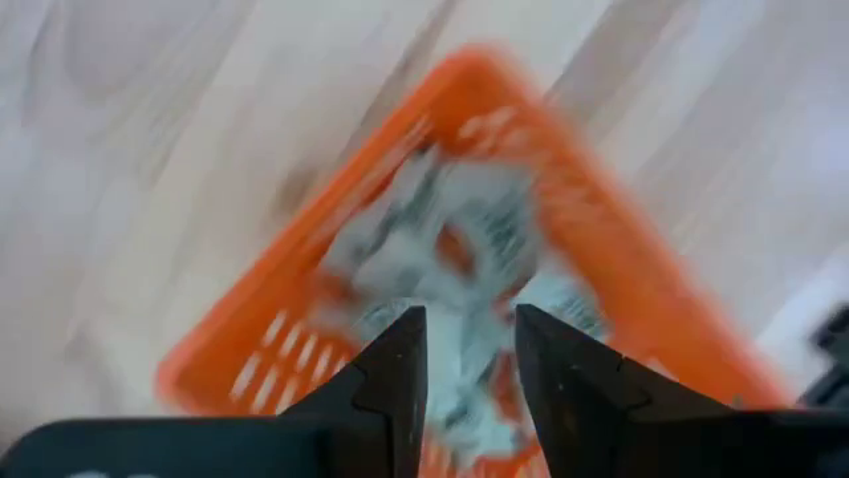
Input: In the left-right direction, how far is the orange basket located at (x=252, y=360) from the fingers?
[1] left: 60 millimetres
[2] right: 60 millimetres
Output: 1
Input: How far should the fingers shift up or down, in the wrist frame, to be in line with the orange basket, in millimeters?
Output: down: 18 millimetres
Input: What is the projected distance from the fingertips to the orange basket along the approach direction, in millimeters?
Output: 7 millimetres
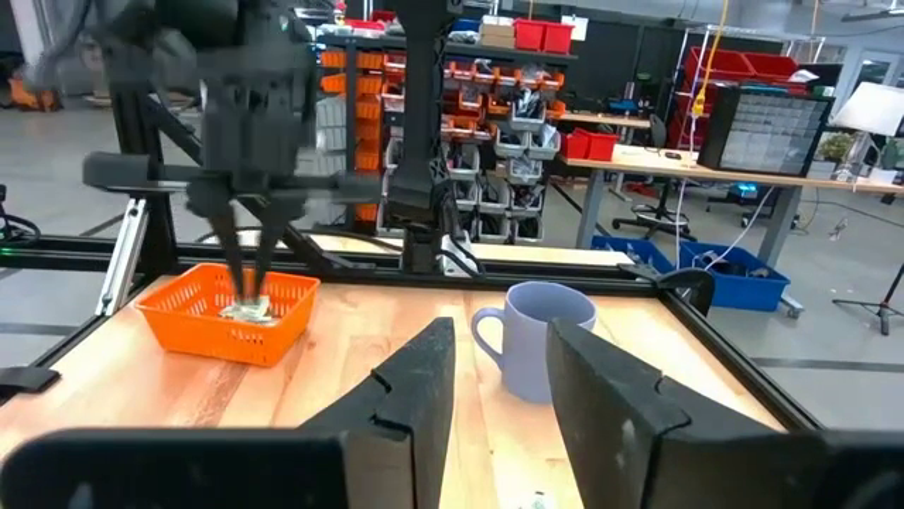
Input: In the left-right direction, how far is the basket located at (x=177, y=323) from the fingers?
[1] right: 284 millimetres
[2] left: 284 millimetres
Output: 2
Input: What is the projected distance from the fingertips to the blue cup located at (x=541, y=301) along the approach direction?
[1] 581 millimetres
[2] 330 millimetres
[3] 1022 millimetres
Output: 2
